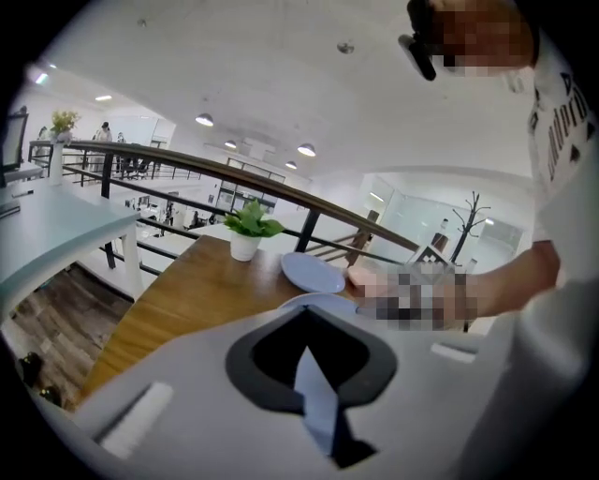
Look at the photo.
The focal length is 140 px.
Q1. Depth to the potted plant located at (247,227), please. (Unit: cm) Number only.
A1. 36.8

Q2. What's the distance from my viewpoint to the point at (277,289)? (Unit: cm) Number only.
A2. 38.7

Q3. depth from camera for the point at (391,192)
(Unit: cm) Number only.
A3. 383.2

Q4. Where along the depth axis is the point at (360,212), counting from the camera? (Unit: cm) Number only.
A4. 353.9

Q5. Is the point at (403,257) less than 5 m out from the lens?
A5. yes

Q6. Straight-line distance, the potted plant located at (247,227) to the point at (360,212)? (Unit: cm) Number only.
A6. 367.5

